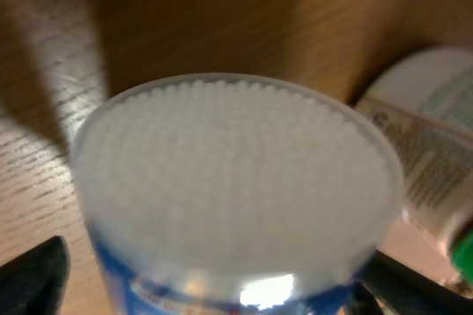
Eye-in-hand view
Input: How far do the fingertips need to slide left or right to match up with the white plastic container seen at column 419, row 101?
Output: Right: 8.1 centimeters.
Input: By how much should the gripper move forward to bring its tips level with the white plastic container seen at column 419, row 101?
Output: 3.0 centimeters.
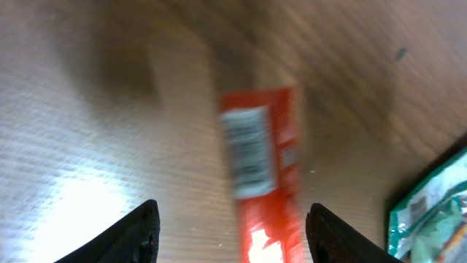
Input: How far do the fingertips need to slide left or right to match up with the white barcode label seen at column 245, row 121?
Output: Right: 0.8 centimeters.
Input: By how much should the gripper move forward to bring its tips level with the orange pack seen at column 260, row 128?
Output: 8.9 centimeters.
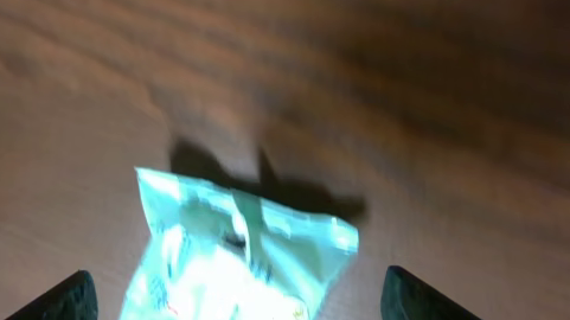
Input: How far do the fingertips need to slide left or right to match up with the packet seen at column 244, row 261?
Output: Right: 0.4 centimeters.
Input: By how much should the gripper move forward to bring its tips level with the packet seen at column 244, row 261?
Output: 3.4 centimeters.
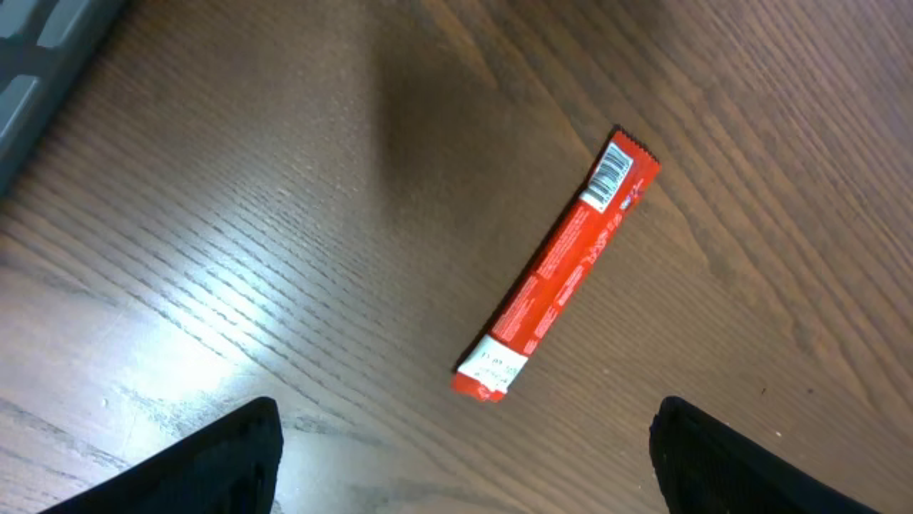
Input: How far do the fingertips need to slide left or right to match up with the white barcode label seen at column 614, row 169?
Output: Right: 7.8 centimeters.
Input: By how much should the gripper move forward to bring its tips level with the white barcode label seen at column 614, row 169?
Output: 15.8 centimeters.
